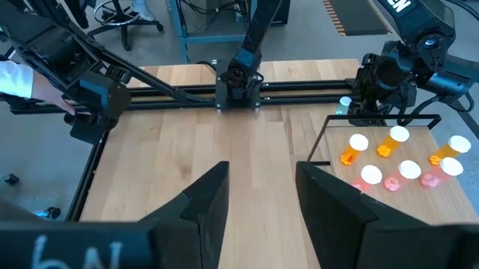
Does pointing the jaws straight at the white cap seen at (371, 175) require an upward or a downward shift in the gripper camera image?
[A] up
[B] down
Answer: [B] down
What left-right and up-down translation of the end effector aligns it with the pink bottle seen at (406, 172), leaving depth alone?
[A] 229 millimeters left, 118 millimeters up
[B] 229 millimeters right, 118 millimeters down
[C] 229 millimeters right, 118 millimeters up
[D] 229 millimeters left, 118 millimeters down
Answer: [B] 229 millimeters right, 118 millimeters down
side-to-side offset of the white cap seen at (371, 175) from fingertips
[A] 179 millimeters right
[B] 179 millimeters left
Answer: [A] 179 millimeters right
